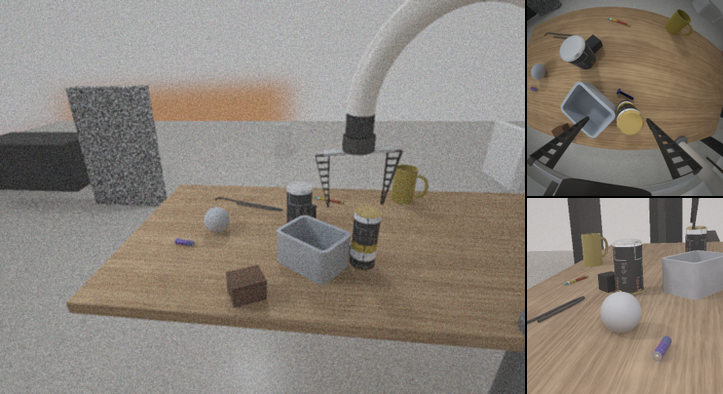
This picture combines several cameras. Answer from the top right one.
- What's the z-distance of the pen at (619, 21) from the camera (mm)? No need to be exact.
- 246 mm
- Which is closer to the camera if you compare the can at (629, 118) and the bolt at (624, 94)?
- the can
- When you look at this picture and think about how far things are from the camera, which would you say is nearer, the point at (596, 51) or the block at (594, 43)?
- the block at (594, 43)
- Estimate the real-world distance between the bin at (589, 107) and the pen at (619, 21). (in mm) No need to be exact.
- 334 mm
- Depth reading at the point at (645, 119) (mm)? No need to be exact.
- 304 mm
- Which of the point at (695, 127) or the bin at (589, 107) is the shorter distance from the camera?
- the bin at (589, 107)
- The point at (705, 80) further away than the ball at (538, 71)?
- yes
